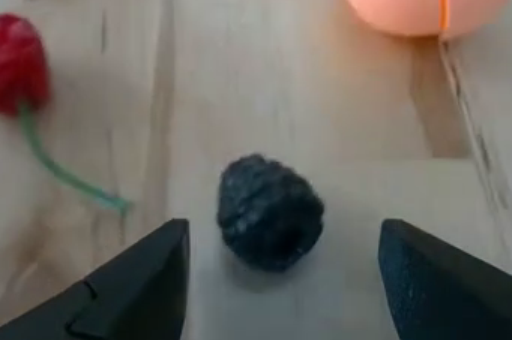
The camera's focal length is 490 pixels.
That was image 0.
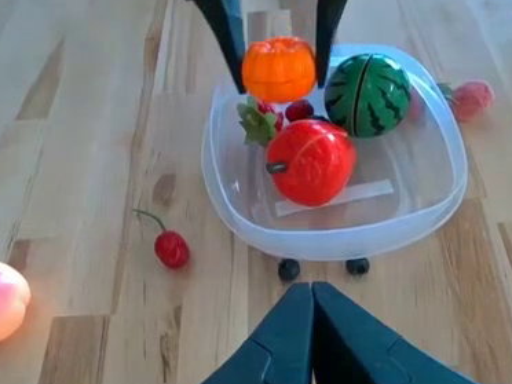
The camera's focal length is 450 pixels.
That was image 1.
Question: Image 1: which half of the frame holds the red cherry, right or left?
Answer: Left

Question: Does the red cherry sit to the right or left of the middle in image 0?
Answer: Left

